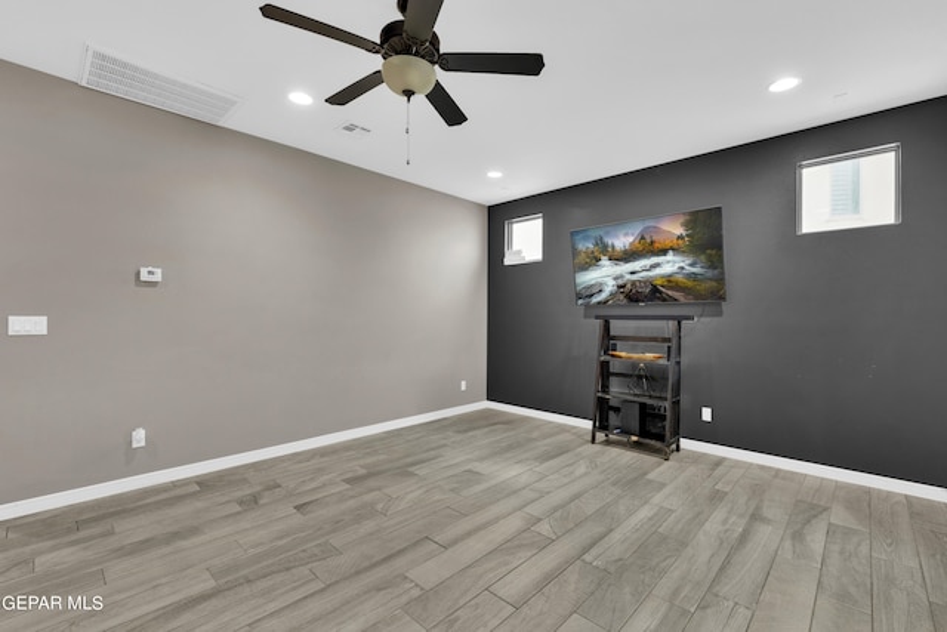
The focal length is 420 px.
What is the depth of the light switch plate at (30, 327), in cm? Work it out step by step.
Edges: (7, 325), (48, 325)
Physical span ≈ 26.1 cm
Span in pixels = 48 - 7 = 41 px
Depth = focal length × physical span / span in pixels = 420 × 26.1 / 41 = 267.4 cm
